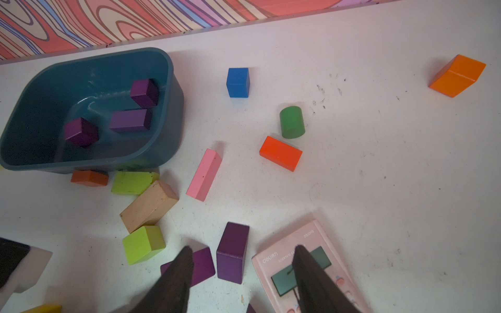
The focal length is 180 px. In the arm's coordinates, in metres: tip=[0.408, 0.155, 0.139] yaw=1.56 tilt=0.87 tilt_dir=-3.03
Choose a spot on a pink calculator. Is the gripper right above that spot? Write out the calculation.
Pink calculator: pixel (320, 235)
Where the gripper would land: (257, 245)
Error right in the image ≈ 0.069 m
Error up in the image ≈ 0.011 m
Image right, in the arm's axes = (cos(yaw), sin(yaw)) = (cos(1.56), sin(1.56)) = (0.011, 1.000)
Image up, in the arm's axes = (-sin(yaw), cos(yaw)) = (-1.000, 0.011)
Move = error right * image right + error up * image up = 0.069 * (0.011, 1.000) + 0.011 * (-1.000, 0.011) = (-0.010, 0.069) m
Target = tip + move = (0.408, 0.155) + (-0.010, 0.069) = (0.398, 0.224) m
Length of the move = sqrt((-0.010)^2 + 0.069^2) = 0.070 m
Lined up (within 0.02 m)? 0.070 >= 0.02, so no
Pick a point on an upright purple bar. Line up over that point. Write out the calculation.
Upright purple bar: pixel (232, 252)
Where the gripper would land: (257, 245)
Error right in the image ≈ -0.025 m
Error up in the image ≈ -0.005 m
Image right, in the arm's axes = (cos(yaw), sin(yaw)) = (cos(1.56), sin(1.56)) = (0.011, 1.000)
Image up, in the arm's axes = (-sin(yaw), cos(yaw)) = (-1.000, 0.011)
Move = error right * image right + error up * image up = -0.025 * (0.011, 1.000) + (-0.005) * (-1.000, 0.011) = (0.005, -0.025) m
Target = tip + move = (0.408, 0.155) + (0.005, -0.025) = (0.413, 0.130) m
Length of the move = sqrt(0.005^2 + (-0.025)^2) = 0.025 m
Lined up already (within 0.02 m)? 0.025 >= 0.02, so no
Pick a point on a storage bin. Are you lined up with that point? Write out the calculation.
Storage bin: pixel (168, 130)
Where the gripper would land: (257, 245)
Error right in the image ≈ -0.108 m
Error up in the image ≈ 0.127 m
Image right, in the arm's axes = (cos(yaw), sin(yaw)) = (cos(1.56), sin(1.56)) = (0.011, 1.000)
Image up, in the arm's axes = (-sin(yaw), cos(yaw)) = (-1.000, 0.011)
Move = error right * image right + error up * image up = -0.108 * (0.011, 1.000) + 0.127 * (-1.000, 0.011) = (-0.128, -0.107) m
Target = tip + move = (0.408, 0.155) + (-0.128, -0.107) = (0.280, 0.048) m
Length of the move = sqrt((-0.128)^2 + (-0.107)^2) = 0.167 m
Lined up (within 0.02 m)? 0.167 >= 0.02, so no
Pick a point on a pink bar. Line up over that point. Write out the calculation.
Pink bar: pixel (204, 174)
Where the gripper would land: (257, 245)
Error right in the image ≈ -0.062 m
Error up in the image ≈ 0.076 m
Image right, in the arm's axes = (cos(yaw), sin(yaw)) = (cos(1.56), sin(1.56)) = (0.011, 1.000)
Image up, in the arm's axes = (-sin(yaw), cos(yaw)) = (-1.000, 0.011)
Move = error right * image right + error up * image up = -0.062 * (0.011, 1.000) + 0.076 * (-1.000, 0.011) = (-0.077, -0.061) m
Target = tip + move = (0.408, 0.155) + (-0.077, -0.061) = (0.331, 0.094) m
Length of the move = sqrt((-0.077)^2 + (-0.061)^2) = 0.098 m
Lined up already (within 0.02 m)? 0.098 >= 0.02, so no
